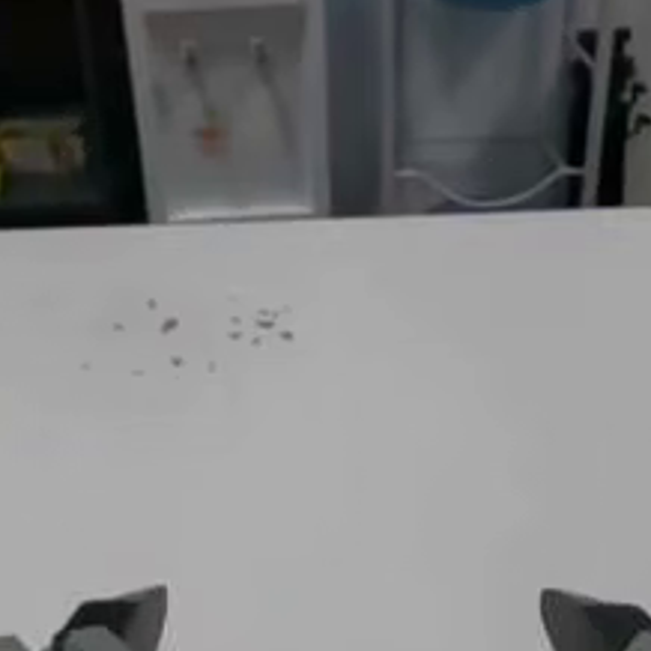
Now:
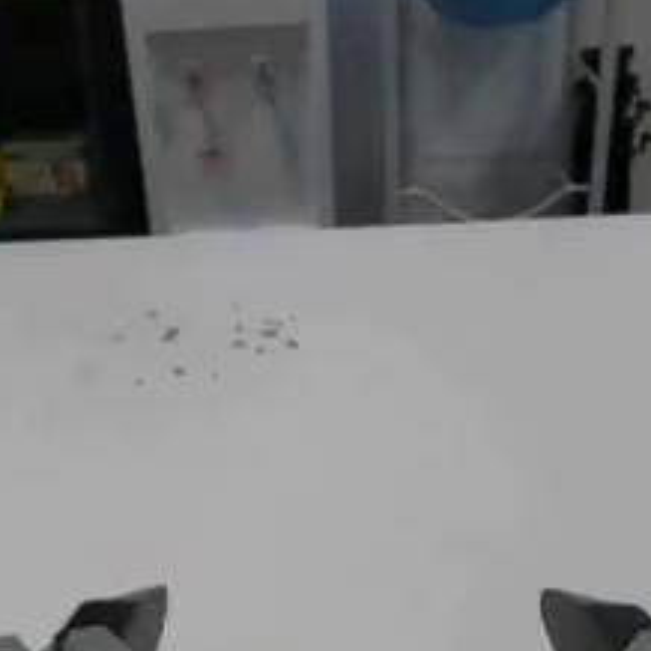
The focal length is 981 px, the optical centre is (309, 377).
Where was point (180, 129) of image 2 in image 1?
[178, 110]
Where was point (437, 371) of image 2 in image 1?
[426, 364]
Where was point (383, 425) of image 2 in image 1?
[373, 416]
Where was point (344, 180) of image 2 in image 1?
[340, 164]
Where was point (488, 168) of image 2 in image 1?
[483, 149]
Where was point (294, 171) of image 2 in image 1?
[291, 152]
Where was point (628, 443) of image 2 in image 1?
[607, 436]
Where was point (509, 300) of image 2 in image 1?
[497, 293]
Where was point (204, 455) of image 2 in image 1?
[201, 444]
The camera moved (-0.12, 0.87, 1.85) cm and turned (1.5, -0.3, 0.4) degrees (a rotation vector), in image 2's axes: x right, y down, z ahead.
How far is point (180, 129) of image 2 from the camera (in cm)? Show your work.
Same point in image 1: (178, 110)
Lens distortion: small
Without the rotation = (178, 110) rotated by (-1.5, 0.3, -0.4) degrees = (182, 138)
Parallax in y = 138 - 129 = 9 px, too small to triangulate
Depth by eye ~ 149.6 cm
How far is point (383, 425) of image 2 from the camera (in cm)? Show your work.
Same point in image 1: (373, 416)
Lens distortion: small
Without the rotation = (373, 416) rotated by (-1.5, 0.3, -0.4) degrees = (379, 441)
Parallax in y = 441 - 425 = 16 px
Pixels from centre = 441 - 377 = 64 px
Depth = (focal length * move down - pixels from centre * move ahead) / parallax = (981 * 0.87 - 64 * 1.85) / 16 = (853.47 - 118.4) / 16 = 735.07 / 16 = 45.9 cm
